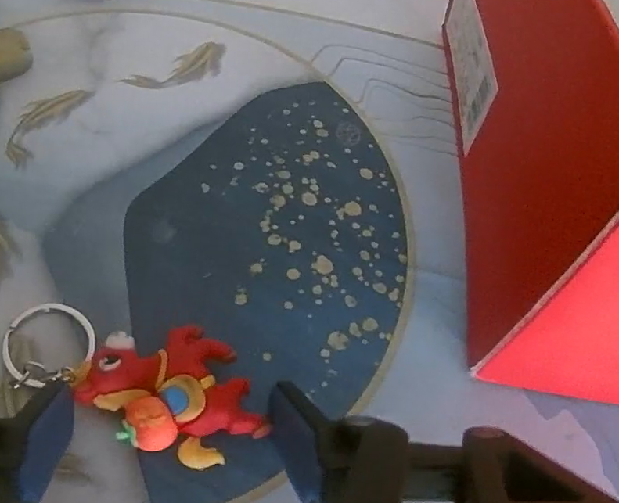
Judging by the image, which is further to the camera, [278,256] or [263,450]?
[278,256]

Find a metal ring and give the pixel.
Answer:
(47, 340)

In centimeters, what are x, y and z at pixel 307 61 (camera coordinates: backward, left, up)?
(-27.5, -0.2, 9.2)

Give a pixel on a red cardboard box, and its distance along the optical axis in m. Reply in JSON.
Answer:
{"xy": [556, 117], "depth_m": 0.159}

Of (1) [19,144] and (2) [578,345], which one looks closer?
(2) [578,345]

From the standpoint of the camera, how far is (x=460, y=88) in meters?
0.27

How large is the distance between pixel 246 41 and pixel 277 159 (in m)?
0.08

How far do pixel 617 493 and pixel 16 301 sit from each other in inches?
8.83

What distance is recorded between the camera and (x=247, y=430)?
0.16 meters

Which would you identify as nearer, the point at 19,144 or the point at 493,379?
the point at 493,379

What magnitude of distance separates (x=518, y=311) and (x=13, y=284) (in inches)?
6.42

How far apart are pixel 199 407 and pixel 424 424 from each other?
0.243ft

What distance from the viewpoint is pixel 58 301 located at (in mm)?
180

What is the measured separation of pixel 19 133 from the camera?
0.716ft

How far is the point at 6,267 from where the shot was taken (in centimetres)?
18.3

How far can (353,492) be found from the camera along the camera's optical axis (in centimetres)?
7.5

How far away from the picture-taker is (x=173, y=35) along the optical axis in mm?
272

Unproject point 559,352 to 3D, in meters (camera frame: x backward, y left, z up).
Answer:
(-0.170, -0.080, -0.030)

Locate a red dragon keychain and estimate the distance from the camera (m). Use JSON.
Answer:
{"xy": [172, 399], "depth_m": 0.153}

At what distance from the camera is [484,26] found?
0.770 ft
